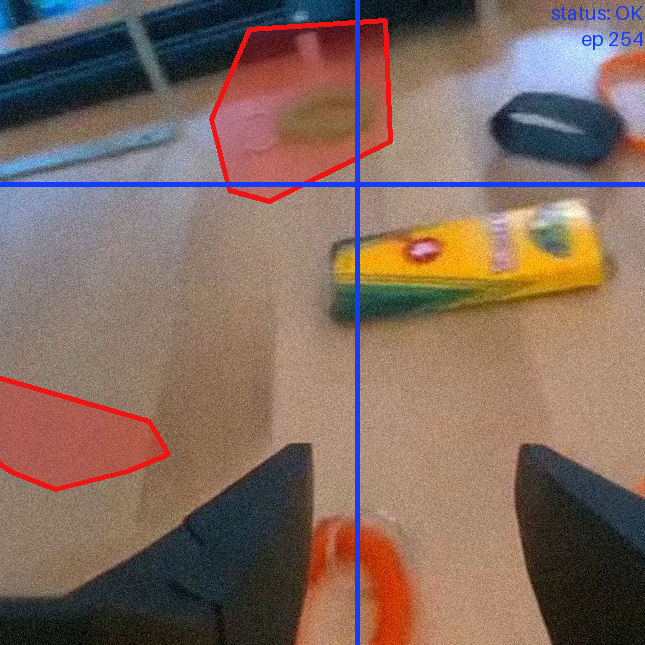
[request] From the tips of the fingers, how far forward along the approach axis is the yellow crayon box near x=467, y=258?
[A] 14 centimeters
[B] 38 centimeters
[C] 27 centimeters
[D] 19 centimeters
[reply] [A]
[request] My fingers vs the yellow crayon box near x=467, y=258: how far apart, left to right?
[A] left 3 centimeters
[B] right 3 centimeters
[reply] [B]
